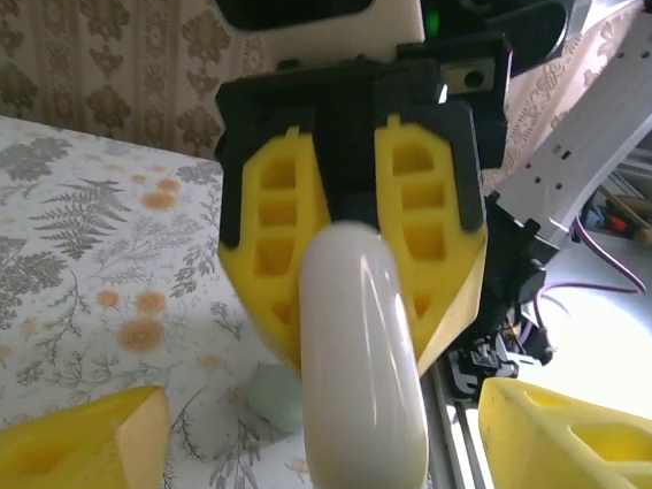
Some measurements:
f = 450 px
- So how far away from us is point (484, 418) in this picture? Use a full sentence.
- Point (484, 418) is at a depth of 9 cm.
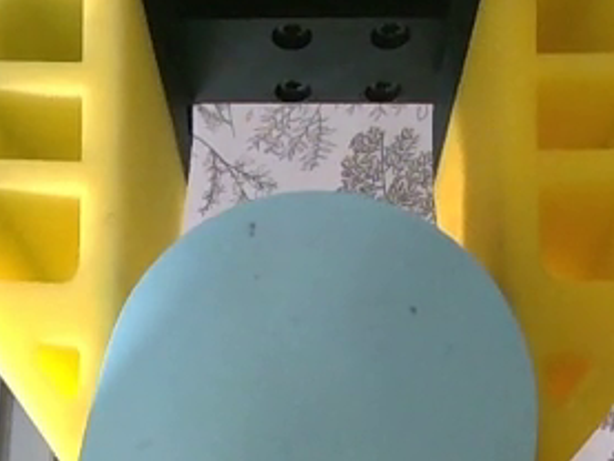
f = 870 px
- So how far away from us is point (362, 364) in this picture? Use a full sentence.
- Point (362, 364) is at a depth of 7 cm.
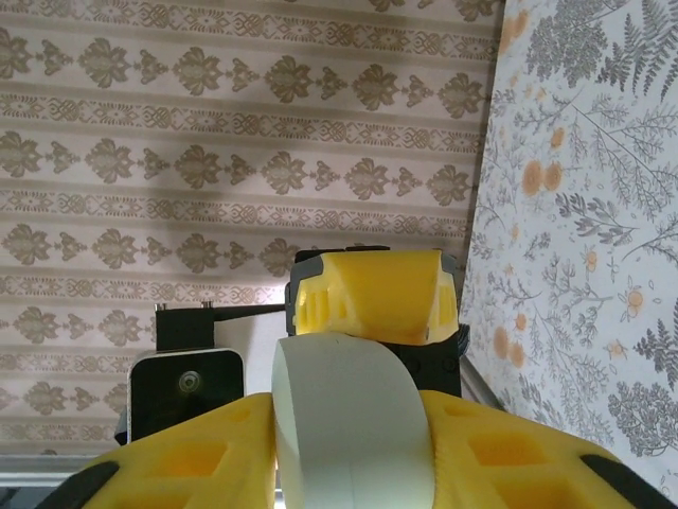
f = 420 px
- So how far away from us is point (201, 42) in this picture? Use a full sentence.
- Point (201, 42) is at a depth of 61 cm.
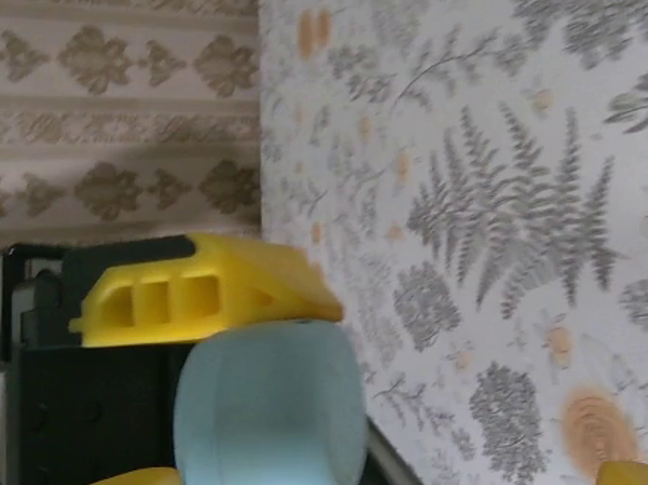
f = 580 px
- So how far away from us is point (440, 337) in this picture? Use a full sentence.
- Point (440, 337) is at a depth of 33 cm.
